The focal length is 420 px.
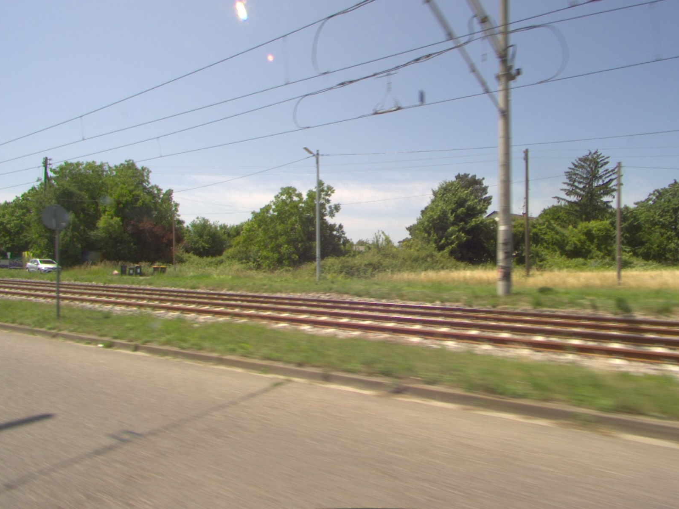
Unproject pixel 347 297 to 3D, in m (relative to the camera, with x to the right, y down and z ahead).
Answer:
(0.31, 1.51, 15.04)

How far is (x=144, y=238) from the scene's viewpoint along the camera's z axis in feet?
159

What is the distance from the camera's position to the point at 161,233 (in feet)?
163

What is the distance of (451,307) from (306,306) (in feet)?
14.8

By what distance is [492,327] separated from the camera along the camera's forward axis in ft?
27.9

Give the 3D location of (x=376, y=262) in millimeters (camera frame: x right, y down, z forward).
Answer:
(2970, 637, 33095)

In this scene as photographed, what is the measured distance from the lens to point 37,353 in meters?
7.43

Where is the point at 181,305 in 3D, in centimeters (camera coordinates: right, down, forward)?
(-506, 159, 1375)

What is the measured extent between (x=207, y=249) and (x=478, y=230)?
1337 inches

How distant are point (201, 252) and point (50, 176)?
57.4 ft

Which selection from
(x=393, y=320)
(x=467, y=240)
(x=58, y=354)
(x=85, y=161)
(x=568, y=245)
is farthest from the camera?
(x=568, y=245)

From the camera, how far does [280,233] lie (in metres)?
39.1

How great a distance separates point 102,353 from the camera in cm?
742

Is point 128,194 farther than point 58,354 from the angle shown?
Yes

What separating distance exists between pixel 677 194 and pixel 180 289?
8824 cm

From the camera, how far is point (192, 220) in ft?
185

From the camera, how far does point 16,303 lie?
1300cm

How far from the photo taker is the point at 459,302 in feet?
42.6

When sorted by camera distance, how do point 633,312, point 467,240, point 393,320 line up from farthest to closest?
point 467,240 > point 633,312 > point 393,320

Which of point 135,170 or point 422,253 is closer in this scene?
point 422,253

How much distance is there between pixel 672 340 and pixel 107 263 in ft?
143

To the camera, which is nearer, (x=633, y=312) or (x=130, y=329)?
(x=130, y=329)

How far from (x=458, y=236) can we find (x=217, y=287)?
106 ft
